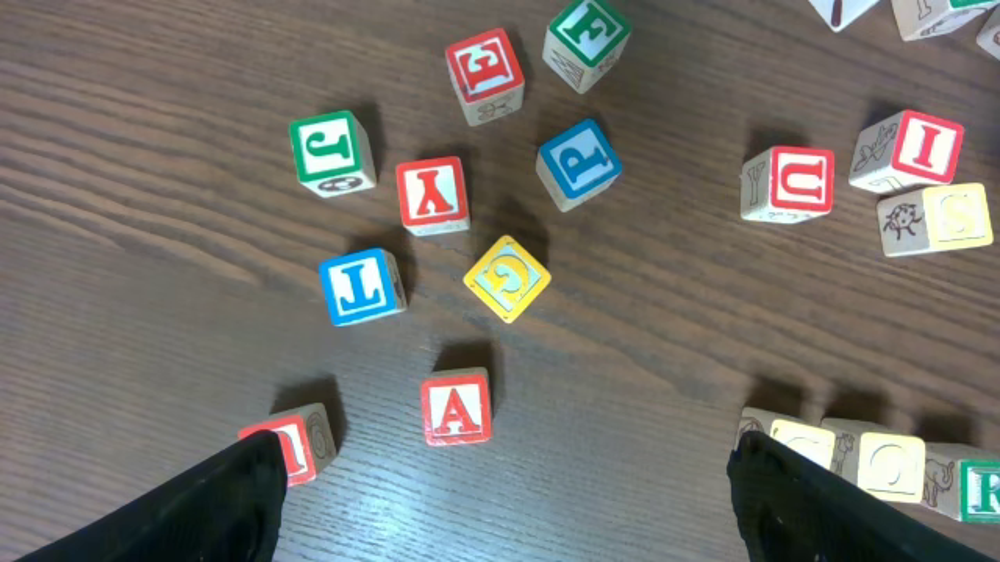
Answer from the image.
> Sweeping a vertical line from the image's left edge toward its right, would it reach the block at 578,164 before the cube at 360,275?
No
> Knock the cube at 360,275 into the block at 578,164: which way does the block at 578,164 go on camera, right or left?
Right
